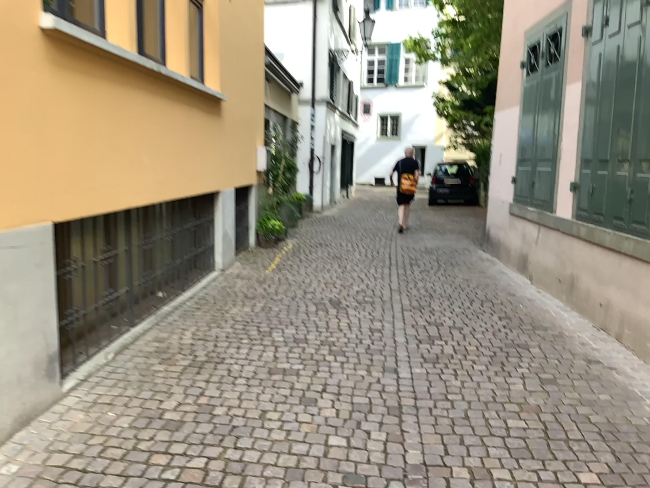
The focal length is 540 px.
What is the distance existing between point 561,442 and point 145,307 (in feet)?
10.4

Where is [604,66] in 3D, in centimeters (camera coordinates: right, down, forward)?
(240, -150, 457)

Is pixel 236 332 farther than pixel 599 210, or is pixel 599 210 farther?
pixel 599 210

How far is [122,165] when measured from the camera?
3.79 metres

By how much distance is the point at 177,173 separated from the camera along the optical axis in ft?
16.1

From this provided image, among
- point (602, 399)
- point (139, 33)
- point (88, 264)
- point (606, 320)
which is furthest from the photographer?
point (606, 320)

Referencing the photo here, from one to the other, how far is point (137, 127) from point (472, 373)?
298 cm

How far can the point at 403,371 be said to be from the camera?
146 inches

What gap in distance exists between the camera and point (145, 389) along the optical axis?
3.27m

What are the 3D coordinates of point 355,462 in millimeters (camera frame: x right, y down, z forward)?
(172, 1048, 2598)

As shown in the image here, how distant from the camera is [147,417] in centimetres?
294

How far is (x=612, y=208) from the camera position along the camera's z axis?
4430 mm

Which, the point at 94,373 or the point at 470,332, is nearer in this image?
the point at 94,373

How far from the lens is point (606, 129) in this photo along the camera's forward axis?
14.9ft

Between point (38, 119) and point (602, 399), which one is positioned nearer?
point (38, 119)

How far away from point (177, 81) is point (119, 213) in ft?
4.83

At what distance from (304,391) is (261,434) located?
583mm

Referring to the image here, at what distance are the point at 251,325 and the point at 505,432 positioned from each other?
90.0 inches

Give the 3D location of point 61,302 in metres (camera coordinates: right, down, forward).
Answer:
(-1.55, 0.35, 3.24)

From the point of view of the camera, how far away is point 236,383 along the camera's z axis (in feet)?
11.2

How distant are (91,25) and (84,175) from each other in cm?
94

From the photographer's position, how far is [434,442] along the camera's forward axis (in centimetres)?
282

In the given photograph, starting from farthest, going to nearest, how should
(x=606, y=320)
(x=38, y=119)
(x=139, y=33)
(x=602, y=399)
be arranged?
(x=606, y=320) > (x=139, y=33) > (x=602, y=399) > (x=38, y=119)
